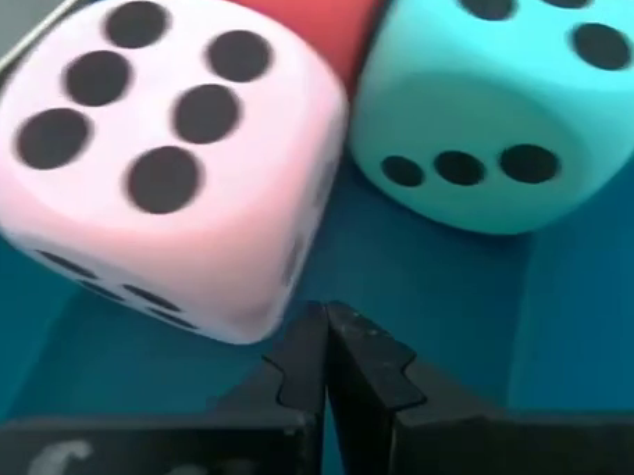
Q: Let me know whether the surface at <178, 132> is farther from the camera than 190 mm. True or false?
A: False.
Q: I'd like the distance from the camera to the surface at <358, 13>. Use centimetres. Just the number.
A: 13.0
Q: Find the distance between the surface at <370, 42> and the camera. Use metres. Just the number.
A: 0.138
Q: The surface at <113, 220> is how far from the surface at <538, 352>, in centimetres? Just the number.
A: 14.9
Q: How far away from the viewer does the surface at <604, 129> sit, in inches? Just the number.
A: 4.9
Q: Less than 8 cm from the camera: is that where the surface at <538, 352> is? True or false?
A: False.
